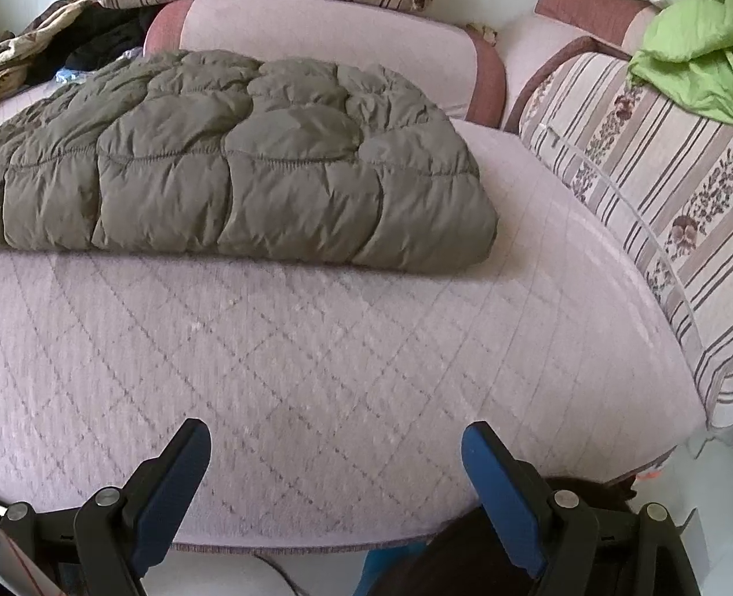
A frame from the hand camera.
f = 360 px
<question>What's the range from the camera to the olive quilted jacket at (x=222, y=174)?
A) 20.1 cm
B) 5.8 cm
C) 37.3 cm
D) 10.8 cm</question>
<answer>A) 20.1 cm</answer>
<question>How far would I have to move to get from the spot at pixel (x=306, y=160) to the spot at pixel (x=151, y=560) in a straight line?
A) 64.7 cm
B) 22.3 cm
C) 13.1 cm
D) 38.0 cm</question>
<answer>B) 22.3 cm</answer>
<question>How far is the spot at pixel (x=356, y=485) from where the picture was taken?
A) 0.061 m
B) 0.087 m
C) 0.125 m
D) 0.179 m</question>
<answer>D) 0.179 m</answer>
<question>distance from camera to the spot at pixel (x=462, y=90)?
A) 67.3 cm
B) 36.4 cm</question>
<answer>A) 67.3 cm</answer>
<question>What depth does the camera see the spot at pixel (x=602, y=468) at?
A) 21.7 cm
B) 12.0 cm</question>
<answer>A) 21.7 cm</answer>
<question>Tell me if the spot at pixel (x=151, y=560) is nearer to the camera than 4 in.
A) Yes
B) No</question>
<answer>A) Yes</answer>
